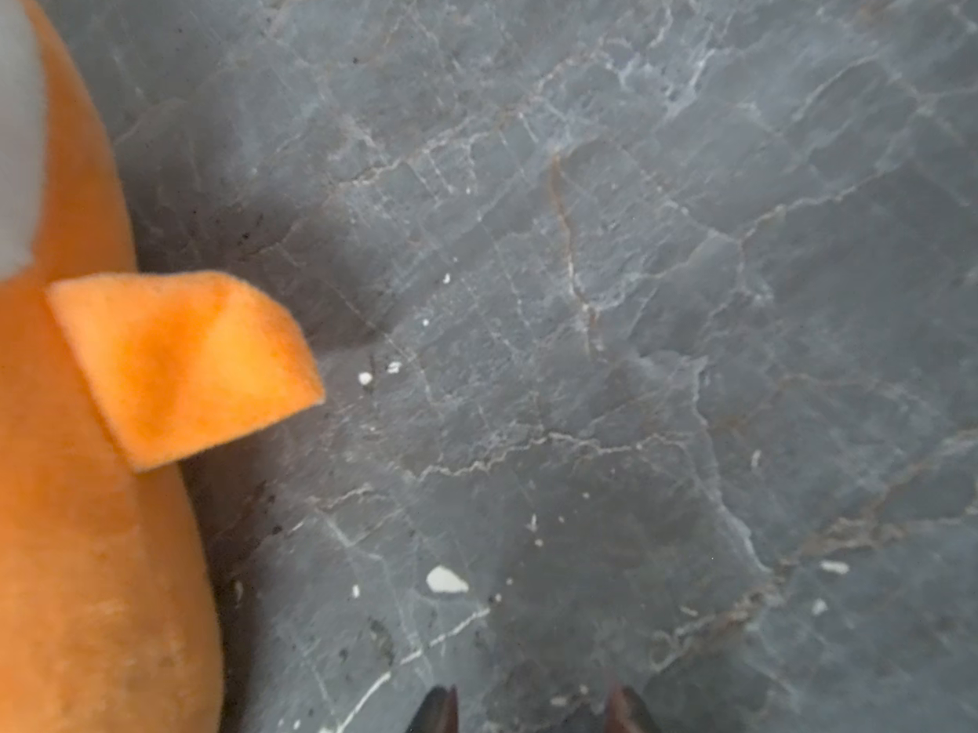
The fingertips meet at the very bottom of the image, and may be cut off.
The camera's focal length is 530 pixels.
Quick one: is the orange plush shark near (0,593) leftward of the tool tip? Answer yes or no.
yes

